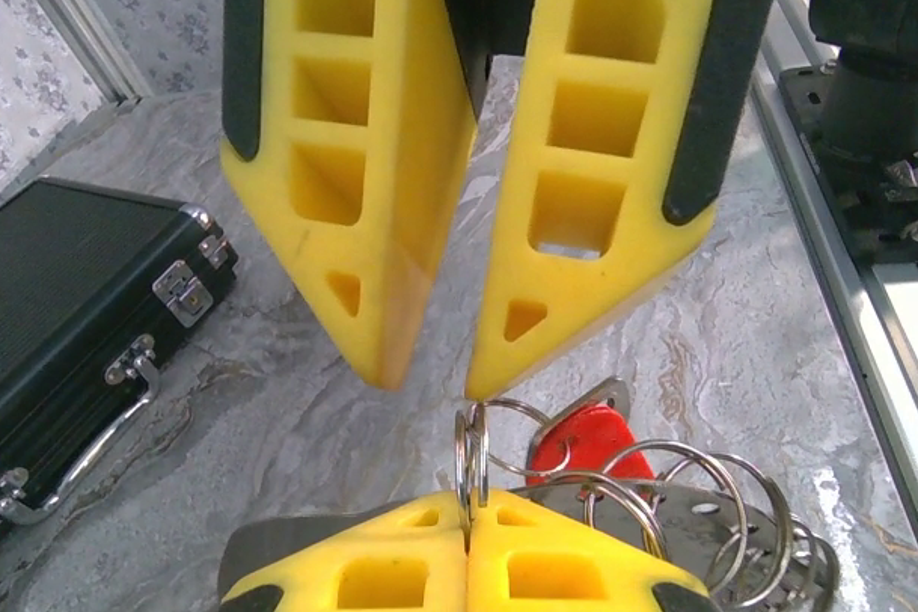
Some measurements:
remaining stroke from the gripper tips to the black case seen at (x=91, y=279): 254 mm
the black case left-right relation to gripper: left
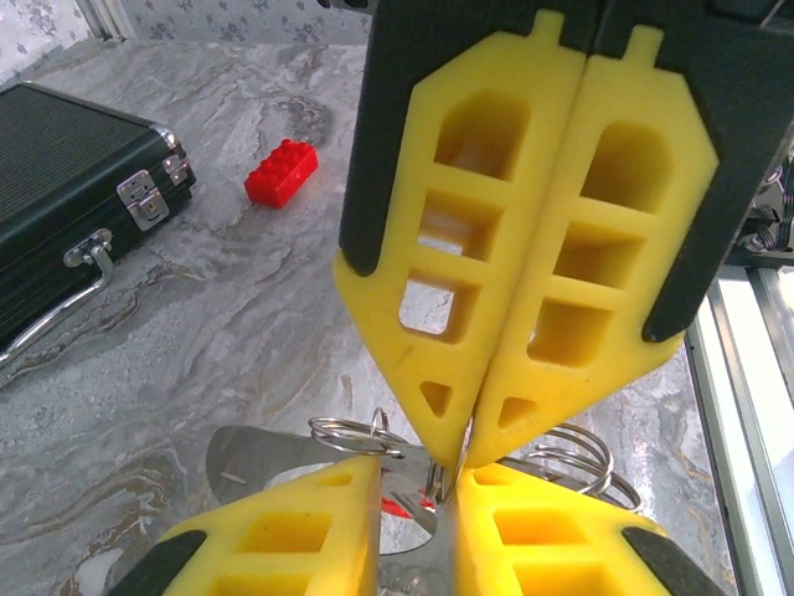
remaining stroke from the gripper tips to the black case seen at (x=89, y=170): 262 mm
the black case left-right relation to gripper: left
